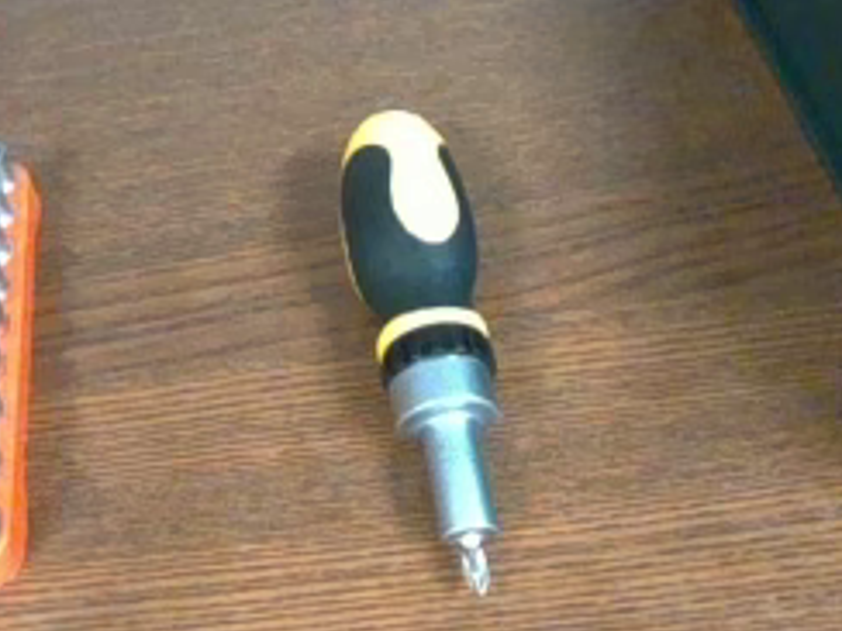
The yellow-and-black screwdriver at (x=408, y=225) measures 23 millimetres across.
From the viewpoint of this photo, the yellow-and-black screwdriver at (x=408, y=225) is 248 millimetres away.
